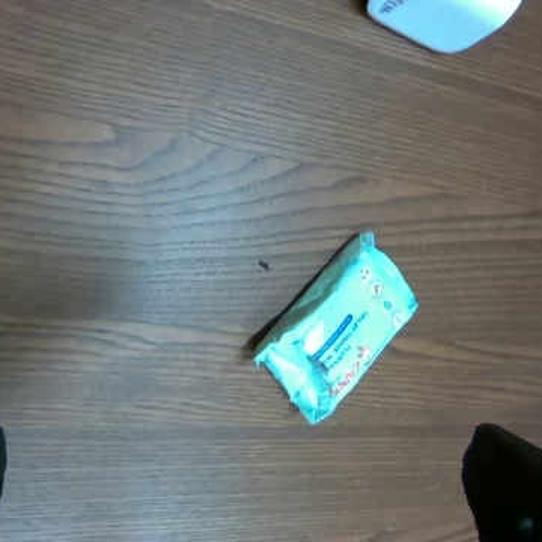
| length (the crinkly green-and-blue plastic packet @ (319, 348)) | 12 cm |
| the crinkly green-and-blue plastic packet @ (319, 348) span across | 7 cm |
